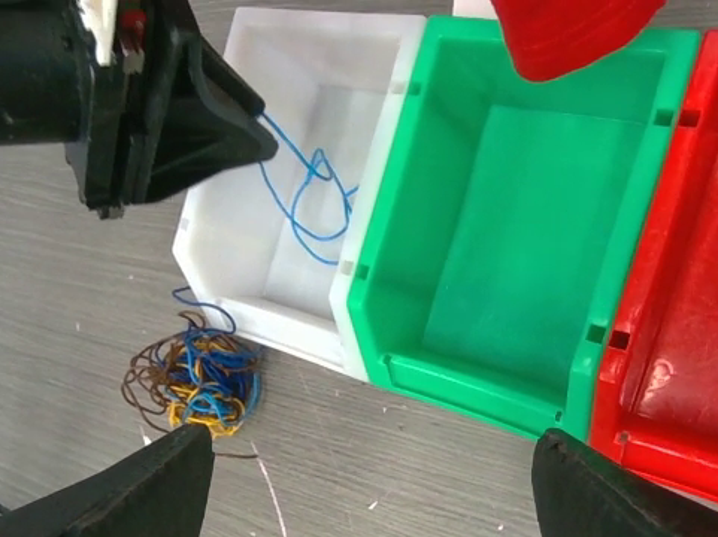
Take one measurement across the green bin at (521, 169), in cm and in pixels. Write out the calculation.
Physical size ≈ 11.9 cm
Edges: (386, 169), (637, 241)
Size in the image = sqrt((637 - 386)^2 + (241 - 169)^2) = 261 px
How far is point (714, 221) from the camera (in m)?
0.309
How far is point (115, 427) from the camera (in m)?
0.492
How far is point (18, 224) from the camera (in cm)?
55.9
